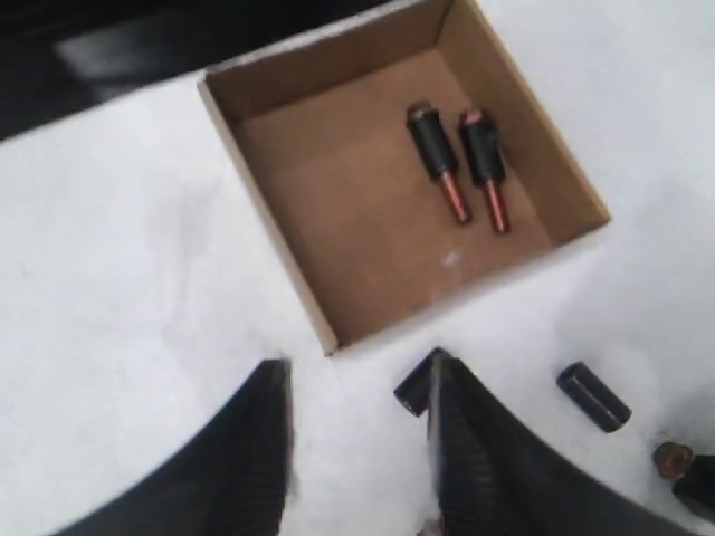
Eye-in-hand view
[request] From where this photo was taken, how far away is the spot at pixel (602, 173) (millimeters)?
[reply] Depth: 321 millimeters.
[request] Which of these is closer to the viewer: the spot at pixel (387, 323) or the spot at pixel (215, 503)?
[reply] The spot at pixel (215, 503) is closer to the camera.
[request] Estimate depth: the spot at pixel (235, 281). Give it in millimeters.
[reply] Its depth is about 291 millimeters.
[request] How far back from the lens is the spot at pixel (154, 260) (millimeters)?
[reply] Maybe 290 millimeters.
